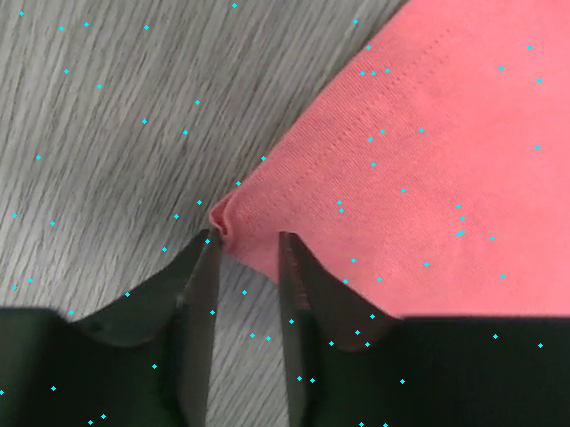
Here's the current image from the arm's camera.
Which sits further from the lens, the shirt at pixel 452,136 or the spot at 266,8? The shirt at pixel 452,136 is further.
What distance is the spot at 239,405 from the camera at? The spot at 239,405 sits about 19.6 cm away.
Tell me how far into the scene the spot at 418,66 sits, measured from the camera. Close to 14.5 cm.
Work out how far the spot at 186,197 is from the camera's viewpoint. Roughly 14.8 cm.
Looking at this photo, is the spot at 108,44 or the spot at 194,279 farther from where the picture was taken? The spot at 108,44 is further away.
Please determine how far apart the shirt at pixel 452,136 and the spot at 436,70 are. It comes to 2.3 cm.
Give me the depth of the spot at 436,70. The camera is 14.7 cm from the spot at 436,70.
